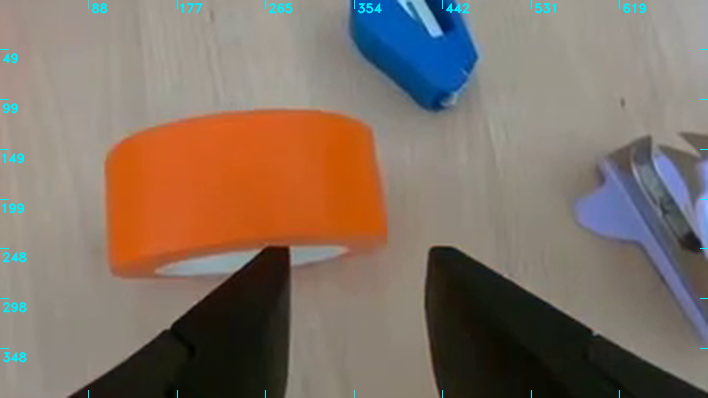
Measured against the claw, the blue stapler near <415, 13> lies right.
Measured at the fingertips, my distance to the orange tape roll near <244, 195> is 27 millimetres.
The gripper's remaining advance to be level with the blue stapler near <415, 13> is 83 millimetres.
